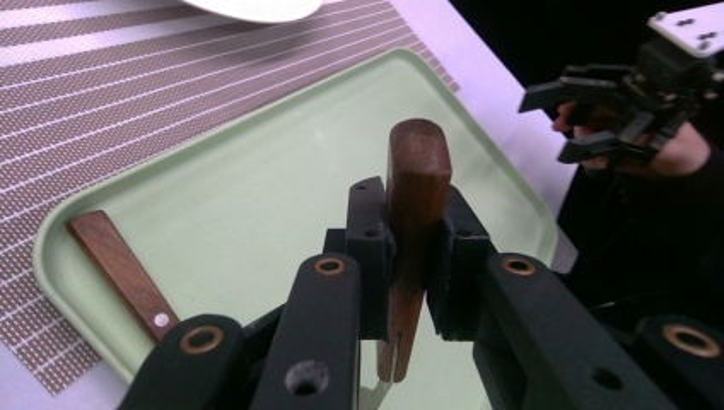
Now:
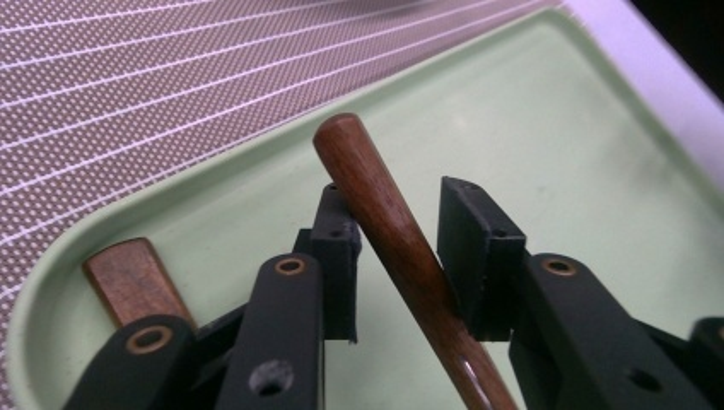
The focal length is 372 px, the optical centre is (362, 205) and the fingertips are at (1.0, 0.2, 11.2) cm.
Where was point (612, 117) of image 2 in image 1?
[449, 127]
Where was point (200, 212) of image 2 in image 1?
[135, 197]
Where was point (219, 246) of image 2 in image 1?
[148, 217]
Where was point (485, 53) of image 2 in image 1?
[345, 84]
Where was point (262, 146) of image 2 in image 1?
[173, 156]
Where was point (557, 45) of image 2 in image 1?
[407, 74]
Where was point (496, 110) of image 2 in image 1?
[350, 125]
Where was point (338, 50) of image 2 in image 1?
[230, 88]
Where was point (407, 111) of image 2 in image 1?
[279, 129]
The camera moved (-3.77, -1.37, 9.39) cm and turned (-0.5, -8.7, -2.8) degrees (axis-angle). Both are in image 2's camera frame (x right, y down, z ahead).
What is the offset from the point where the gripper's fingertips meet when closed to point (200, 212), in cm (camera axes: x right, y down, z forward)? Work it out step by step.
Same point in image 1: (135, 197)
Lens distortion: small, but the shift is too small to rely on once the turn is undone
Depth by eye ≈ 11.8 cm
Right of the camera = (x - centre x) * depth / focal length = (200 - 362) * 11.8 / 372 = -5.1 cm
Down from the camera = (y - centre y) * depth / focal length = (212 - 205) * 11.8 / 372 = 0.2 cm
Offset = (right, down, depth) - fingertips = (-5.1, 0.2, 11.8) - (1.0, 0.2, 11.2) = (-6.1, 0.0, 0.6) cm
If I closed now, would that point be between the fingertips? no
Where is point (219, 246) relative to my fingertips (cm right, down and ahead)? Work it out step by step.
Same point in image 1: (148, 217)
Lens distortion: small
With the camera's turn undone = (148, 217) rotated by (0.5, 8.7, 2.8) degrees = (217, 205)
Disparity in y = 205 - 246 = -41 px
Pixels from centre = 205 - 205 = 0 px
Depth = (focal length * move down - pixels from centre * move ahead) / disparity = (372 * (-1.37) - 0 * 9.39) / (-41) = (-509.64 - 0) / (-41) = -509.64 / (-41) = 12.4 cm
Right of the camera = (x - centre x) * depth / focal length = (219 - 362) * 12.4 / 372 = -4.8 cm
Down from the camera = (y - centre y) * depth / focal length = (246 - 205) * 12.4 / 372 = 1.4 cm
Offset = (right, down, depth) - fingertips = (-4.8, 1.4, 12.4) - (1.0, 0.2, 11.2) = (-5.8, 1.2, 1.2) cm
If I closed now, would that point be between the fingertips? no
